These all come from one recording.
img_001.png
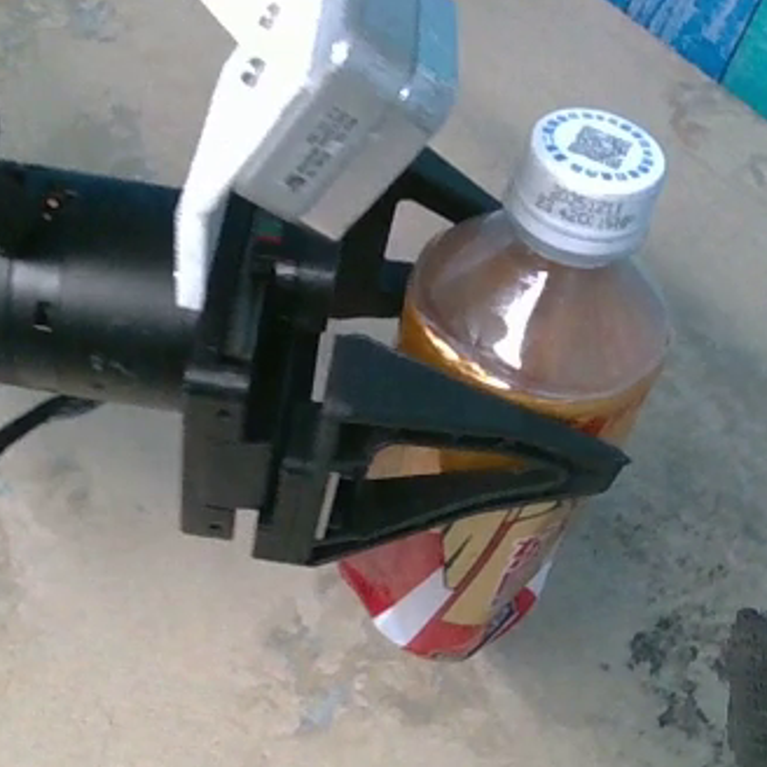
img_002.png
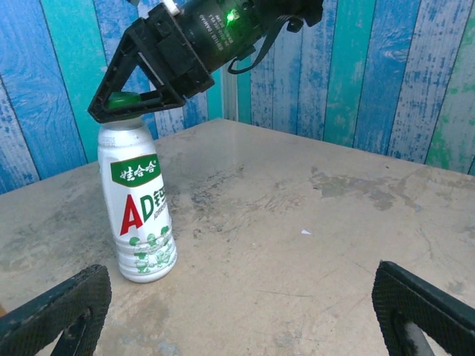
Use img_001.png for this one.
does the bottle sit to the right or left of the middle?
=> Right.
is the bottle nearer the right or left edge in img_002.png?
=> Left.
